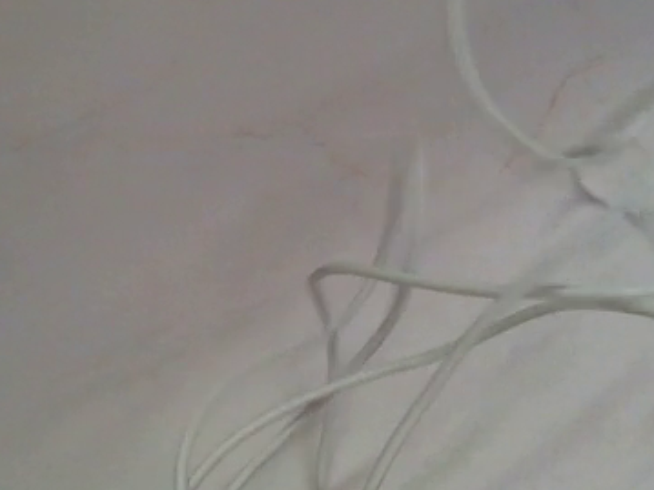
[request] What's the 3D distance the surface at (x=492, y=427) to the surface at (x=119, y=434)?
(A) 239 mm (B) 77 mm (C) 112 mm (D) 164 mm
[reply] B
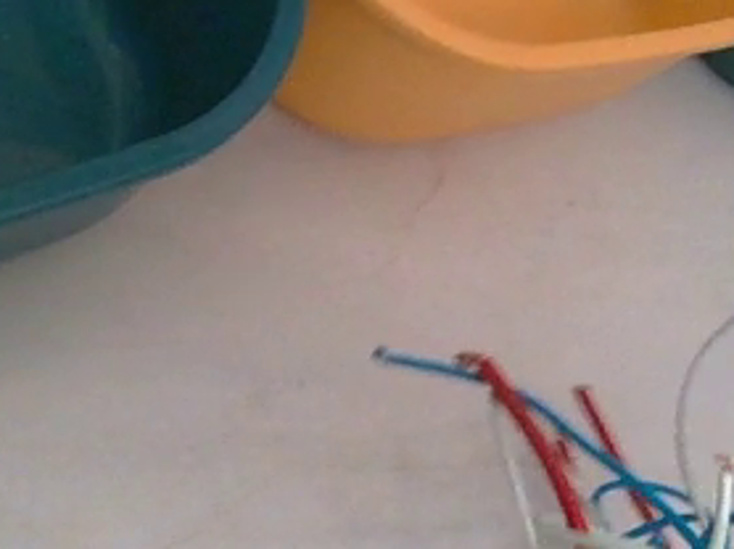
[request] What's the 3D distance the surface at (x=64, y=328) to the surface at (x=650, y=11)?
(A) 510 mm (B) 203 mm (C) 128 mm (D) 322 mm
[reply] B
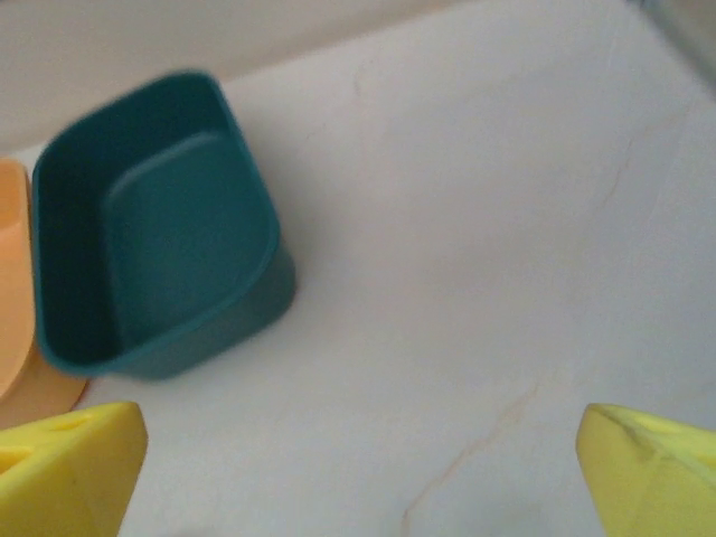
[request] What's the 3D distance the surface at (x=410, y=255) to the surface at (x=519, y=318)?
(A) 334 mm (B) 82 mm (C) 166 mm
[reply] B
